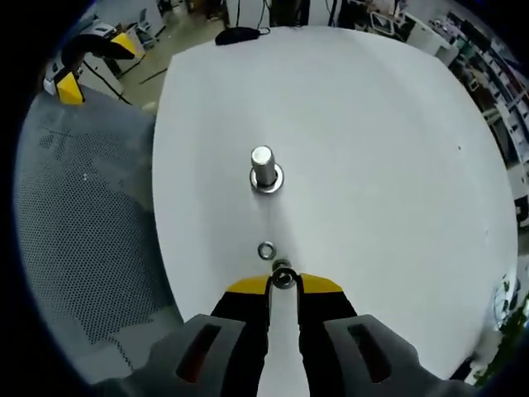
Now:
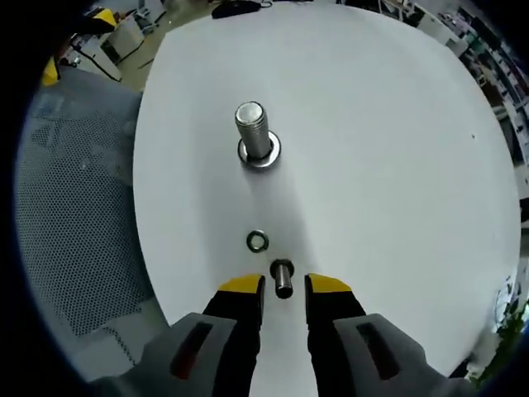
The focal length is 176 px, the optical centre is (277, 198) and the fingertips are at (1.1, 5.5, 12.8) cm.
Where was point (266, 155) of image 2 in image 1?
[272, 182]
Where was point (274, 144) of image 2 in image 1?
[278, 173]
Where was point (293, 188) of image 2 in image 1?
[295, 208]
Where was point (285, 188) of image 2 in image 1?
[289, 208]
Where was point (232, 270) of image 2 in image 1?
[243, 274]
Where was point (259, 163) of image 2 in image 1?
[267, 189]
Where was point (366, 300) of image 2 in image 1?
[359, 301]
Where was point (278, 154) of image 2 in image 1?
[282, 181]
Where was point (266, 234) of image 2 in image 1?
[274, 246]
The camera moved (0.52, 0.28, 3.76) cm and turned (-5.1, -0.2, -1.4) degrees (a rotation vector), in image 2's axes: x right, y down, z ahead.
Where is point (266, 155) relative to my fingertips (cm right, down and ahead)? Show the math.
Match in image 1: (272, 182)
Lens distortion: too large to triangulate
Depth by eye ≈ 13.8 cm
Right of the camera = (x - centre x) · depth / focal length = (266 - 277) · 13.8 / 176 = -0.9 cm
Down from the camera = (y - centre y) · depth / focal length = (155 - 198) · 13.8 / 176 = -3.4 cm
From the fingertips = (right, down, depth) - fingertips = (-0.9, -3.4, 13.8) - (1.1, 5.5, 12.8) = (-2.0, -8.9, 1.0) cm
Is that point where the fingertips would close? no
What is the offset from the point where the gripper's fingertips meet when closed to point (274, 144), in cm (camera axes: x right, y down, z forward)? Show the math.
Match in image 1: (278, 173)
Lens distortion: too large to triangulate
Depth by eye ≈ 13.9 cm
Right of the camera ≈ -0.2 cm
Down from the camera ≈ -4.5 cm
From the fingertips = (right, down, depth) - fingertips = (-0.2, -4.5, 13.9) - (1.1, 5.5, 12.8) = (-1.3, -10.0, 1.1) cm
Is that point where the fingertips would close? no
